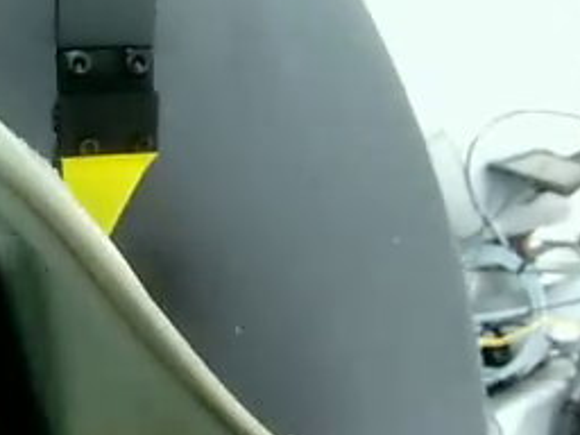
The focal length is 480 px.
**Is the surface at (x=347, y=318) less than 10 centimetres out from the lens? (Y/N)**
N

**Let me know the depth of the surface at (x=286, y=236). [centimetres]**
approximately 16.5 centimetres

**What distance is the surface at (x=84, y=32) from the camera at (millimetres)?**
approximately 84 millimetres

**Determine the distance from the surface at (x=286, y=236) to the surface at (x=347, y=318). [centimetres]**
approximately 3.6 centimetres

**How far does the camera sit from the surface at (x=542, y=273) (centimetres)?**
approximately 87.2 centimetres

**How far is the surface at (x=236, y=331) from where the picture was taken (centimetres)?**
approximately 14.7 centimetres

